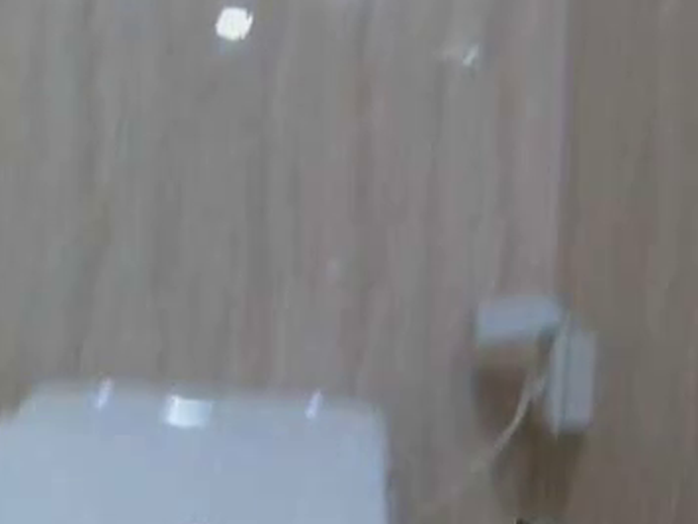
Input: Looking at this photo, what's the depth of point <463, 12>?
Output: About 96.0 cm from the camera.
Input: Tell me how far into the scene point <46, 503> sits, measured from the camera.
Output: The depth is 51.4 cm.
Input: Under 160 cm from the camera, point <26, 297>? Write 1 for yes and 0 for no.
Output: 1
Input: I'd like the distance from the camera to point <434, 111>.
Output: It's about 93.7 cm away.
